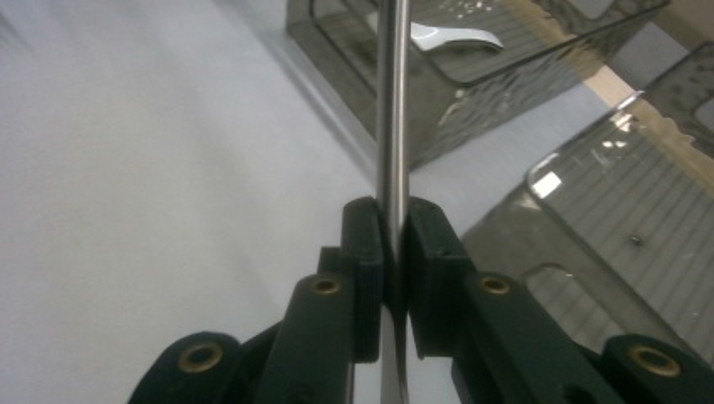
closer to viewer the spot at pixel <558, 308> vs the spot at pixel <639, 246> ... The spot at pixel <558, 308>
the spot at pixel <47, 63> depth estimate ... 0.213 m
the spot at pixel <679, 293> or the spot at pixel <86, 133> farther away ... The spot at pixel <679, 293>
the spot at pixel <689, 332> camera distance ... 0.227 m
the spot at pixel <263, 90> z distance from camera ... 0.241 m
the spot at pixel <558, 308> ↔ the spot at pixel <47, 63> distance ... 0.306 m
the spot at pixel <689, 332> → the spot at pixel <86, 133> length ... 0.375 m
